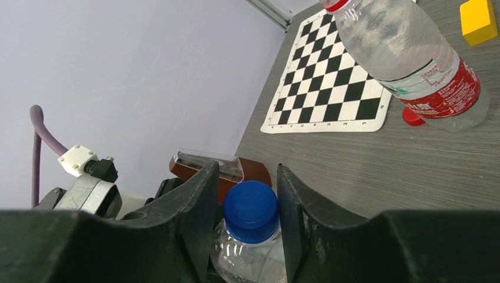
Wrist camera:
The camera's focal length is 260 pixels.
The yellow block at 480,30 left of the gripper? Return a boolean.

false

How much lateral travel brings the tool tip in line with the bottle at 394,42 in inches? No need to be exact.

5 inches right

Can you tell me the distance from the gripper's fingers to the blue cap at 250,210 in inches? No need to be exact.

1 inch

